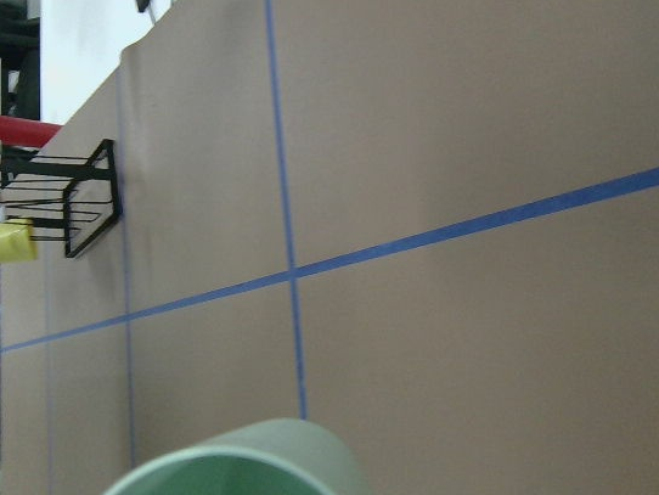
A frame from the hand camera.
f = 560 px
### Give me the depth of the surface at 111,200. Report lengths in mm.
875

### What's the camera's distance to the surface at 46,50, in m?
1.614

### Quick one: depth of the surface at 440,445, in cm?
41.2

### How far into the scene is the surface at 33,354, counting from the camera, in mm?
1204

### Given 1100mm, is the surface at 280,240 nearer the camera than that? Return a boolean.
True

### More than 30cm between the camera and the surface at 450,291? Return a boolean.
True

